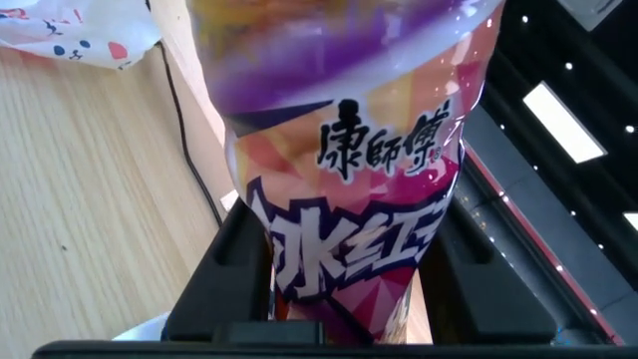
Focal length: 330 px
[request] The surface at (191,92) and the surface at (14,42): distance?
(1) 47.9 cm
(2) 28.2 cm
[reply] 2
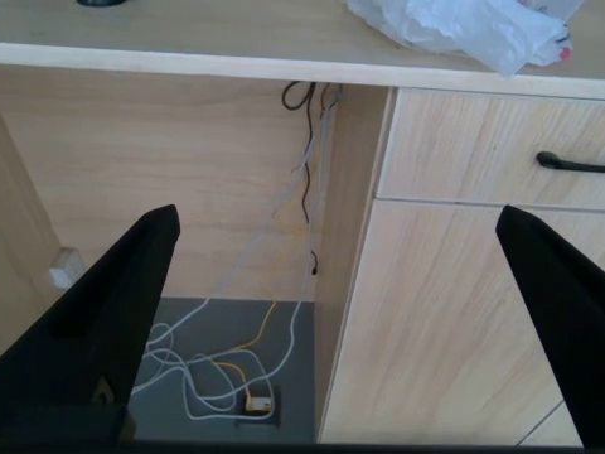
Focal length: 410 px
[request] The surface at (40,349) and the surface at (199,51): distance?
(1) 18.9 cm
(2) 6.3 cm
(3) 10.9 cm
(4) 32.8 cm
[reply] 4
